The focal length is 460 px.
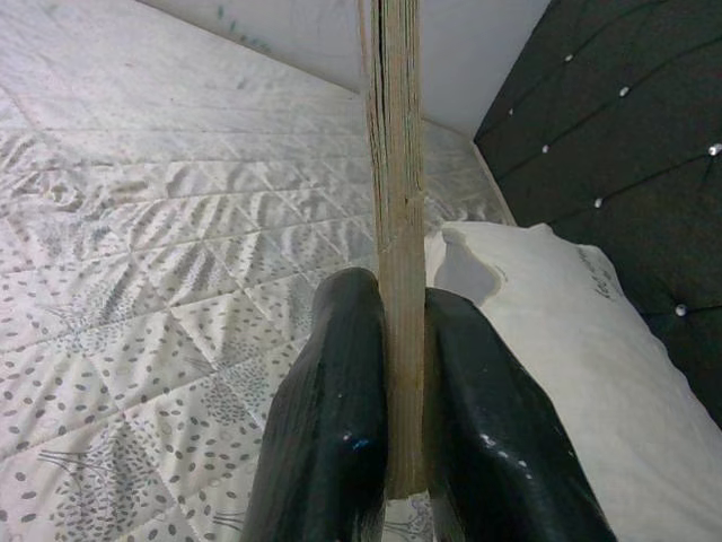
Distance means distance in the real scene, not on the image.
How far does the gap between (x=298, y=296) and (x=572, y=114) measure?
0.784 m

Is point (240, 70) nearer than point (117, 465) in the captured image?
No

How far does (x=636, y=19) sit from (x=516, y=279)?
0.707m

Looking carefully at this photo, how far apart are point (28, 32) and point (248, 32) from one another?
1.905ft

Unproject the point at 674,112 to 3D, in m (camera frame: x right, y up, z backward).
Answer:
(0.515, 0.266, -0.770)

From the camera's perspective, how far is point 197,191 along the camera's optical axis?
70.3cm

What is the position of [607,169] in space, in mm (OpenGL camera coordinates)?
(459, 193, -875)

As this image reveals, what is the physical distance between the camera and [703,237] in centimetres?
66.1

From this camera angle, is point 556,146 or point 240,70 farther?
point 240,70

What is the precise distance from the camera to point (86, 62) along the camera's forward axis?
2.885 feet

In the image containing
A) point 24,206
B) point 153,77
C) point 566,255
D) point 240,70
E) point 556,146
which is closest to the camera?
point 24,206

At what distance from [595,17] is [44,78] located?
113.6 cm

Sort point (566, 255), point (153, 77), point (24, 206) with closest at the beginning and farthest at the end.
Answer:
point (24, 206)
point (566, 255)
point (153, 77)

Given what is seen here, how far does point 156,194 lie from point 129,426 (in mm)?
366

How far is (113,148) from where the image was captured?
0.705 metres

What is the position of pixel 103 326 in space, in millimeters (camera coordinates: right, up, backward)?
(-270, -57, -469)

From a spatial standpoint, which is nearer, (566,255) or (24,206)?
(24,206)

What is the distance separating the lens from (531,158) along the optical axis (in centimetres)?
112.3

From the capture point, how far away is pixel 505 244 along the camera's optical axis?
670 mm

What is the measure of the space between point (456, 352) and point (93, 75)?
39.89 inches

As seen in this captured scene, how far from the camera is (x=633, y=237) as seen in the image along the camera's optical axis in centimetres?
77.3

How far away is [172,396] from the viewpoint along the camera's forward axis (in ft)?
1.447

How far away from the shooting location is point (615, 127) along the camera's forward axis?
888 millimetres
